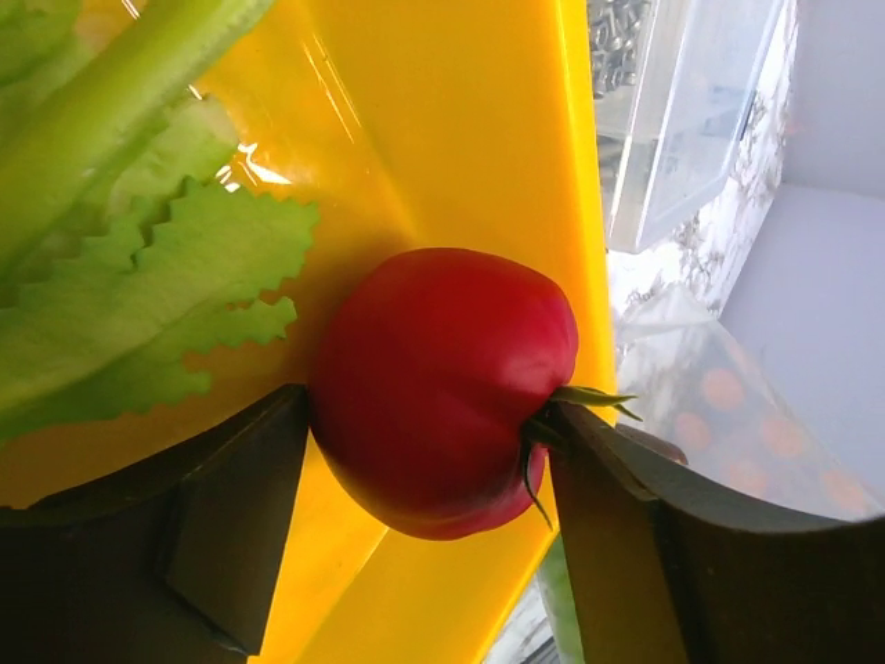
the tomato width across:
5.3 cm
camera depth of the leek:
7.1 cm
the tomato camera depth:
11.4 cm
